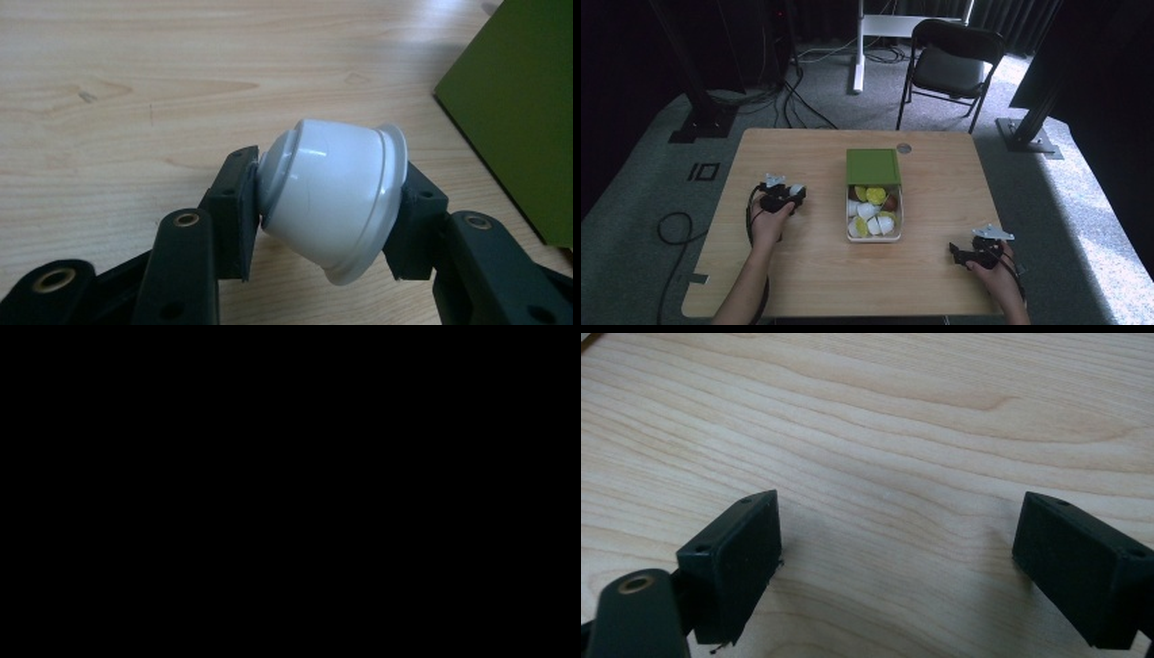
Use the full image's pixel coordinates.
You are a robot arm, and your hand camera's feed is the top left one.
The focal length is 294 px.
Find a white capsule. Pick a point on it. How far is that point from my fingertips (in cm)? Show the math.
Where the fingertips would meet: at (311, 182), depth ≈ 11.4 cm
White capsule: at (334, 197), depth ≈ 7.4 cm
Ahead = object depth - fingertip depth = 7.4 - 11.4 = -4.0 cm
Right of the fingertips ≈ 0.2 cm
Down from the fingertips ≈ 0.1 cm
Total distance = √(ahead² + right² + down²) = √((-4.0)² + 0.2² + 0.1²) = 4.0 cm
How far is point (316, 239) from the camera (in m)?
0.07
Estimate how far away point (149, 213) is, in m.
0.12
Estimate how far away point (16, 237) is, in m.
0.11
